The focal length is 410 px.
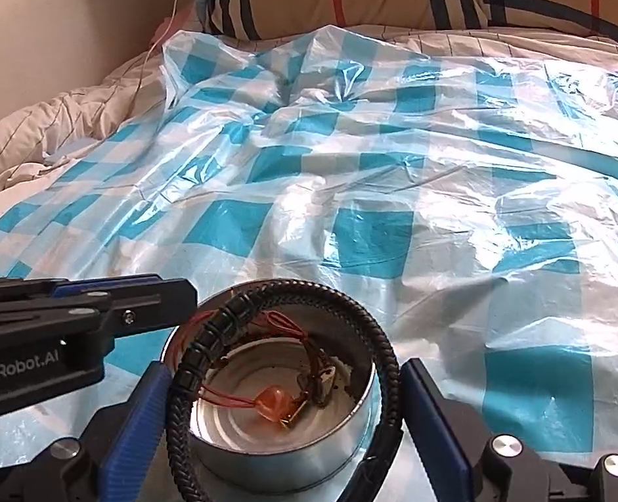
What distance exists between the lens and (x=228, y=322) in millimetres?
122

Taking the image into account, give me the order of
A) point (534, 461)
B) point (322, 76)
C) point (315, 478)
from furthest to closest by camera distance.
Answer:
point (322, 76) → point (315, 478) → point (534, 461)

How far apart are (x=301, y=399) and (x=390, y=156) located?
9.17 inches

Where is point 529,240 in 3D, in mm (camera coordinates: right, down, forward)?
(141, -8, 231)

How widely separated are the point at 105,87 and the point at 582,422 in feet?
3.095

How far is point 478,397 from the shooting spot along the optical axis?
176 millimetres

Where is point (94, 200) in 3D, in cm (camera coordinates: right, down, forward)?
(-22.1, -5.5, 37.5)

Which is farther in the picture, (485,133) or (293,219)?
(485,133)

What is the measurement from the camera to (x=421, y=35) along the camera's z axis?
2.193ft

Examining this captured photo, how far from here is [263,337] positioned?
0.183 metres

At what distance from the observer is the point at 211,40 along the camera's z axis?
2.255 ft

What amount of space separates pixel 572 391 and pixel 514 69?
21.74 inches

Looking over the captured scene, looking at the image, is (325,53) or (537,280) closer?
(537,280)

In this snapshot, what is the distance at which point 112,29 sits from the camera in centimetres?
88.9

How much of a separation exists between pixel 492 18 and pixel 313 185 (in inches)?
26.29

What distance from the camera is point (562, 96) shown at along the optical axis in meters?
0.447

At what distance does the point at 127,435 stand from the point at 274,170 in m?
0.323

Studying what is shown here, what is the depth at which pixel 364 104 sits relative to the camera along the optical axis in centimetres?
51.6

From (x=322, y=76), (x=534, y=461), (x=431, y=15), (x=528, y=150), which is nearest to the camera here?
(x=534, y=461)

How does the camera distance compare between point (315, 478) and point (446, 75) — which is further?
point (446, 75)

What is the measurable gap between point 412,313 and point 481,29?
72.9 cm

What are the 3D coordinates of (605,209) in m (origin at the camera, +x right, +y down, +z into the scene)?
(0.220, -0.033, 0.240)

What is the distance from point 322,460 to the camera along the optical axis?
0.497ft
